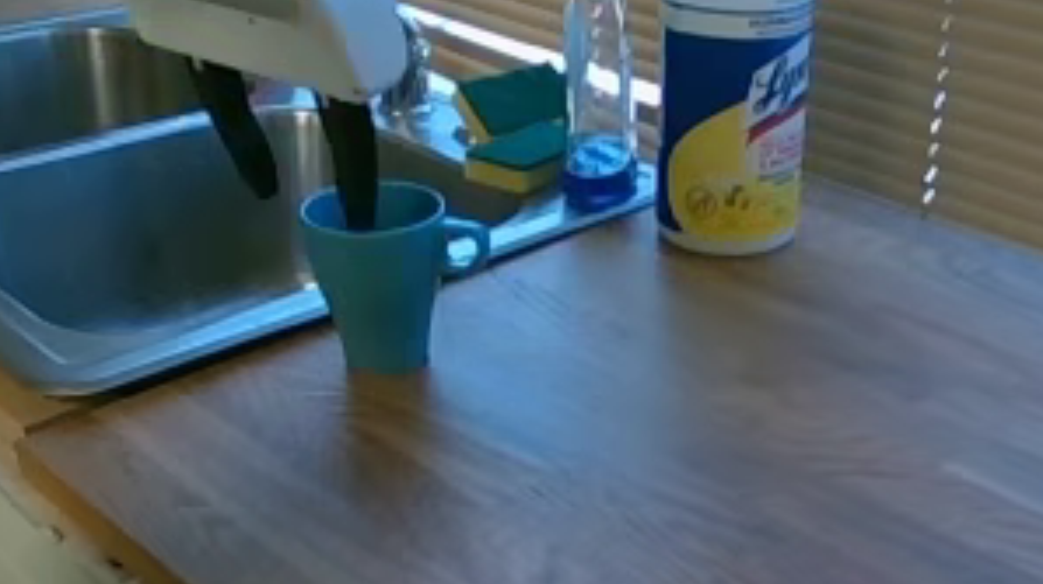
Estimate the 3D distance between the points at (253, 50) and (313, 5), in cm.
8.3
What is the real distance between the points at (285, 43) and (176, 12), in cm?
9.2
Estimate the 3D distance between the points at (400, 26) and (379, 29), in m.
0.014
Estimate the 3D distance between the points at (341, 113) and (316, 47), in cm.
4.4
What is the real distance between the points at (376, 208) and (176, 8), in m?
0.151
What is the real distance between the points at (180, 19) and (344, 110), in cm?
11.8
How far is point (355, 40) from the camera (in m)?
0.687
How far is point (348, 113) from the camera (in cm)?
74.7
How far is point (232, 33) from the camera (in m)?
0.747
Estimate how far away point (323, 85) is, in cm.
72.3
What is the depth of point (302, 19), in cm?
70.4
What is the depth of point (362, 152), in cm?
77.2
